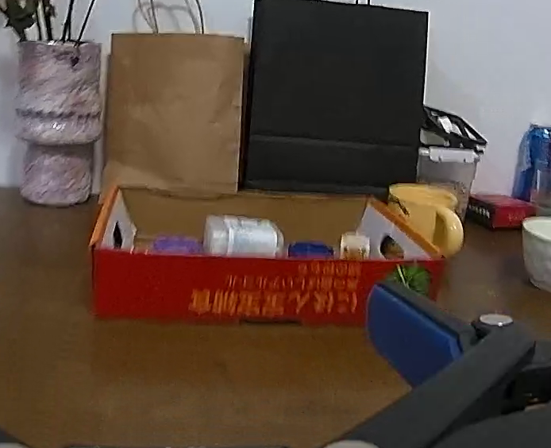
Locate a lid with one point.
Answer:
(173, 245)

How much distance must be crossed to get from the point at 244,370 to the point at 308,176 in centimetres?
43.6

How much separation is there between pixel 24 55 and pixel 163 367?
534 millimetres

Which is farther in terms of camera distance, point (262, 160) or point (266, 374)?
point (262, 160)

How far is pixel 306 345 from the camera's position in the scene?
20.29 inches

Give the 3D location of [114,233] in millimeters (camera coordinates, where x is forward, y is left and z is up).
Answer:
(605, 167, -11)

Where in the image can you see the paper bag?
(175, 111)

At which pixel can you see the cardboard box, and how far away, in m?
(267, 297), 0.533 m

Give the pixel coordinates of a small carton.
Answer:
[352,245]

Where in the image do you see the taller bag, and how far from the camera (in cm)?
(337,98), 83.0 cm

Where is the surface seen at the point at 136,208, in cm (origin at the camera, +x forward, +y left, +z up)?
(71.4, 17.0, 1.8)

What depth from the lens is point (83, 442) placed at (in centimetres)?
34.8

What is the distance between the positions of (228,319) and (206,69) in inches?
17.50

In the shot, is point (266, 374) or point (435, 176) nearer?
point (266, 374)

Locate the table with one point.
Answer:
[25,324]

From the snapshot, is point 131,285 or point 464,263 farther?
point 464,263

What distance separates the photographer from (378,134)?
2.783 ft

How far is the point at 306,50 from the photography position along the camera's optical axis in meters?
0.810

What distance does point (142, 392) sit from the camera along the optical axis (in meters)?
0.417

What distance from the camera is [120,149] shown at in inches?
34.39

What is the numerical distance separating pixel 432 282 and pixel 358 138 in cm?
33.8

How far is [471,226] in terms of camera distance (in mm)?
923

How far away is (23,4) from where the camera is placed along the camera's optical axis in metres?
0.728
